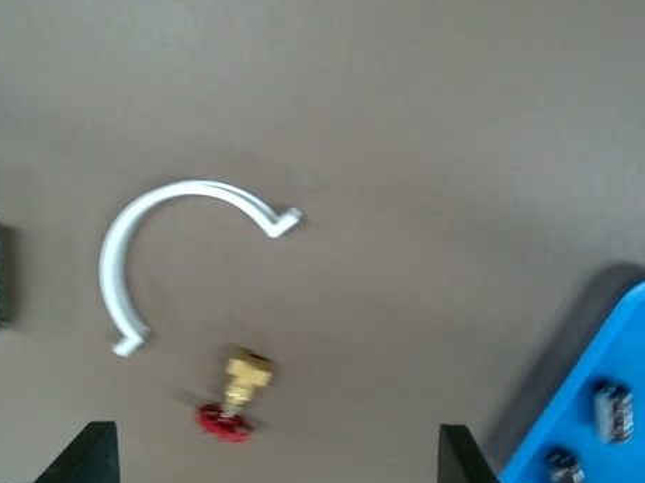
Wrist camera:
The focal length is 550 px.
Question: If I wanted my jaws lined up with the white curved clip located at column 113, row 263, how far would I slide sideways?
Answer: 156 millimetres left

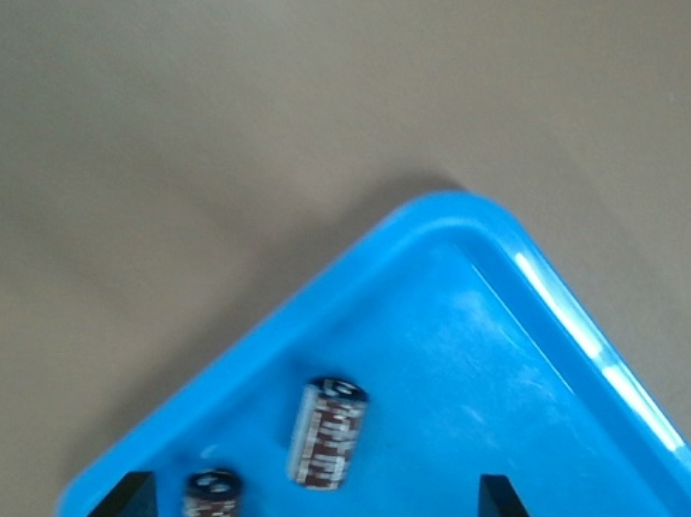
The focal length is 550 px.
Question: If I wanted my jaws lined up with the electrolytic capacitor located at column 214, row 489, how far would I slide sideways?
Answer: 56 millimetres left

